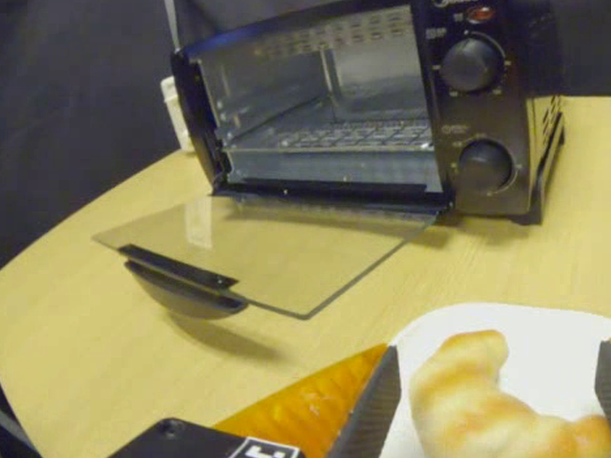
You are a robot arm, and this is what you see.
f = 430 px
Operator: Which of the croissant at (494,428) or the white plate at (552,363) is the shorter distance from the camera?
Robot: the croissant
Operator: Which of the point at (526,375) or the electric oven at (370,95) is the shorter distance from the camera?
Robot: the point at (526,375)
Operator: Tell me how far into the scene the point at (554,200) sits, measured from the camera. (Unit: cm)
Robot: 30.6 centimetres
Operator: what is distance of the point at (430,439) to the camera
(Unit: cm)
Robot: 14.6 centimetres
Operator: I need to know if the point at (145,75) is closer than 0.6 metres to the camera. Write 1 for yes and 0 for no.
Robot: 0
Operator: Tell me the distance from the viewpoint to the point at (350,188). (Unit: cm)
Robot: 37.6 centimetres
